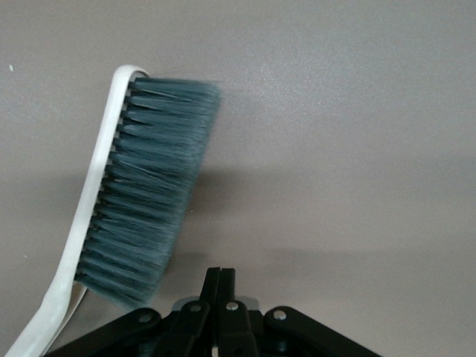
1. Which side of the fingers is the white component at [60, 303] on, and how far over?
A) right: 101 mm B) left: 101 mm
B)
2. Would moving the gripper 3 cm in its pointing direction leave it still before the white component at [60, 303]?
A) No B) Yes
A)
